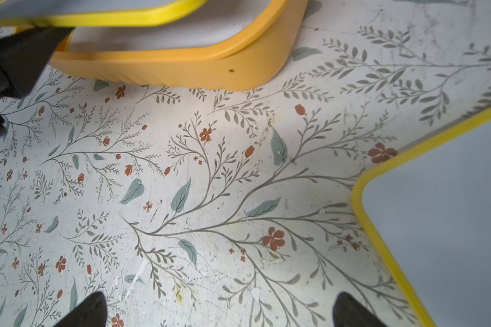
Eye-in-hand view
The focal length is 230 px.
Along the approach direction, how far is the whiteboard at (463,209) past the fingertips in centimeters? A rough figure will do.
Close to 5 centimetres.
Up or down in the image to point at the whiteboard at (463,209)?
Should be up.
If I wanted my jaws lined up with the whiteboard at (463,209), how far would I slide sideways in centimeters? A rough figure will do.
14 centimetres to the right to line up with the whiteboard at (463,209).
